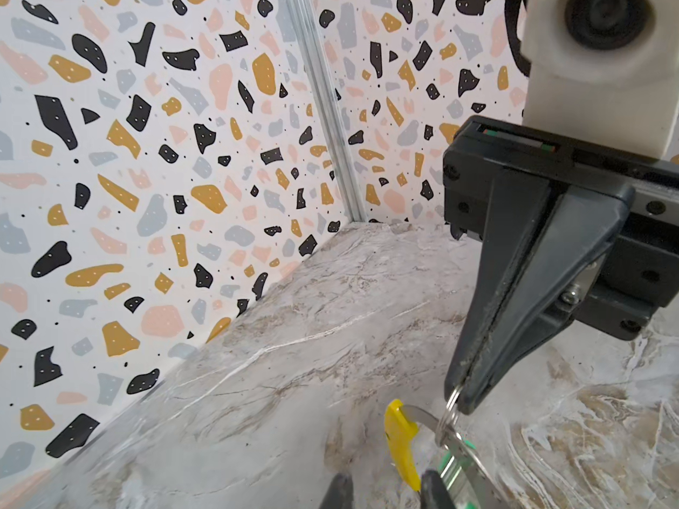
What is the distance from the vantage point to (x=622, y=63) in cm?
8.7

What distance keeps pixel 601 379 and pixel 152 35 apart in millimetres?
732

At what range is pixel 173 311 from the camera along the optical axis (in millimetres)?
625

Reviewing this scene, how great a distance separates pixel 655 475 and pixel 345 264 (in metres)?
0.548

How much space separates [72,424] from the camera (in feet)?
1.710

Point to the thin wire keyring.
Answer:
[445, 422]

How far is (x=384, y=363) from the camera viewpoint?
45.4 centimetres

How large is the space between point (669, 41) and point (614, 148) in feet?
0.188

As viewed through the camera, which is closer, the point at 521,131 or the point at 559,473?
the point at 521,131

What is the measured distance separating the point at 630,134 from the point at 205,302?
649mm

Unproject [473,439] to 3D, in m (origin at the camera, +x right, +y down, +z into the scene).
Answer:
(0.133, 0.170, 0.328)

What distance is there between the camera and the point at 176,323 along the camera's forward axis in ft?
2.055

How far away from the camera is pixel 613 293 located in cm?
14.1

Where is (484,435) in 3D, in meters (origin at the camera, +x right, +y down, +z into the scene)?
(0.143, 0.167, 0.327)

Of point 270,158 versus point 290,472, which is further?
point 270,158

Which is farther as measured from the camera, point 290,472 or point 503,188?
point 290,472

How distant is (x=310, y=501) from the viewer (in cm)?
33.1

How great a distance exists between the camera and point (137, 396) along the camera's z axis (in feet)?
1.910
